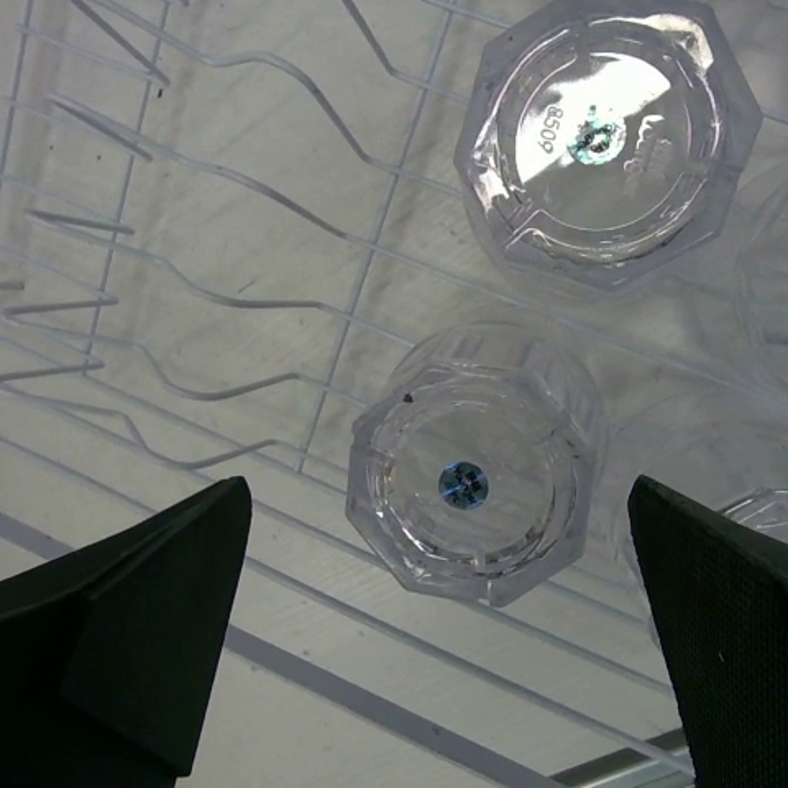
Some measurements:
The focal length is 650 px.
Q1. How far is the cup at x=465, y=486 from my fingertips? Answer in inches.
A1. 0.8 in

